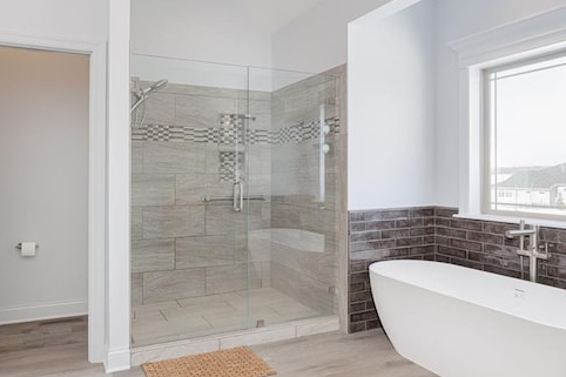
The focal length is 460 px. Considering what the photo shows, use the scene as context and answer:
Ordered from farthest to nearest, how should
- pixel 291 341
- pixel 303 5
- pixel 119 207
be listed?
pixel 303 5, pixel 291 341, pixel 119 207

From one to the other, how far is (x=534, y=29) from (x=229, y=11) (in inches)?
106

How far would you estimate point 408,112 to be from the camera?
3.89 m

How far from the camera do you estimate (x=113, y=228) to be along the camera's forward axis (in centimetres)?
288

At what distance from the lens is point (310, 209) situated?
3.82 meters

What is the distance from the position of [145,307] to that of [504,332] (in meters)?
2.28

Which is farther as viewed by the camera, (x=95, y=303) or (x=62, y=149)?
(x=62, y=149)

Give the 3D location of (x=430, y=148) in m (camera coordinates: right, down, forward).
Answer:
(1.28, -0.34, 4.02)

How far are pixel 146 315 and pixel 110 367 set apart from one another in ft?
1.49

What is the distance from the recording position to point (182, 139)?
365 centimetres

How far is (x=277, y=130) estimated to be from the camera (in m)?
3.79

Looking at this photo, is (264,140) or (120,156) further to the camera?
(264,140)

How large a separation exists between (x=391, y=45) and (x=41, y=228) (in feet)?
10.9

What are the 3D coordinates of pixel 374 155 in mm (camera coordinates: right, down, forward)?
(731, -263, 3722)

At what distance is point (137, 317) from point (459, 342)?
2.06 m

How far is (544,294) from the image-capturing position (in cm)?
289

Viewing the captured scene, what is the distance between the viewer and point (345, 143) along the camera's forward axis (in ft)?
11.9

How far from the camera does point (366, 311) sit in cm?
367

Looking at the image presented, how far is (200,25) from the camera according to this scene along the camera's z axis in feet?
14.5

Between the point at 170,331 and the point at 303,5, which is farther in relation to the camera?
the point at 303,5

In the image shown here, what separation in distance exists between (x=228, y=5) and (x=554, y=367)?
3.97 meters

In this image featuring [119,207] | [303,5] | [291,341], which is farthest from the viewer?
[303,5]

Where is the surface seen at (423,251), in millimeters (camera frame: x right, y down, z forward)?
(1202, 544, 3951)
